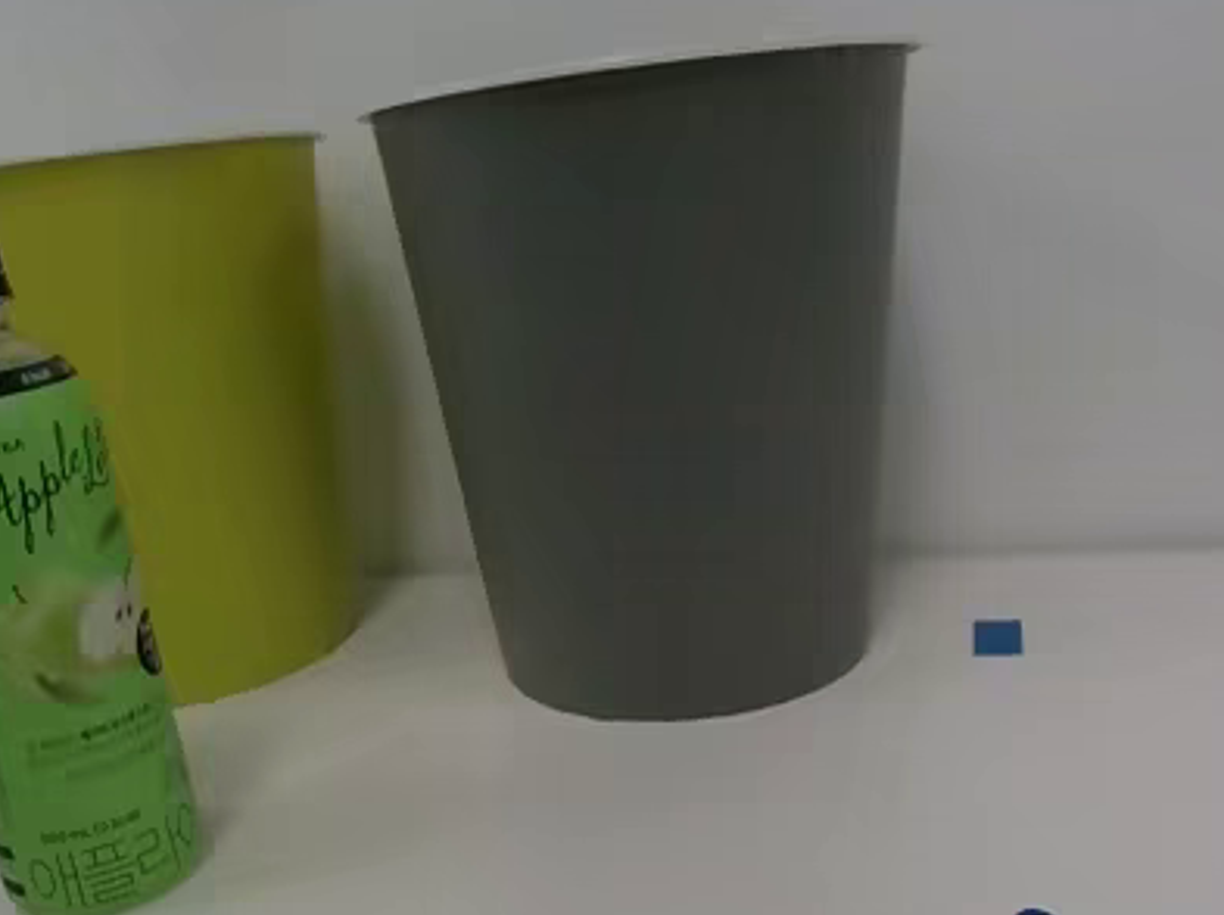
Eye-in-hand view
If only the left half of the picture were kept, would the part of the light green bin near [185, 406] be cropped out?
no

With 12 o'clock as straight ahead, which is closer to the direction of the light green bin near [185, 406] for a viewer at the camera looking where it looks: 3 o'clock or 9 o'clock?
9 o'clock

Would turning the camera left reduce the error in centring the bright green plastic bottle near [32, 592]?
yes

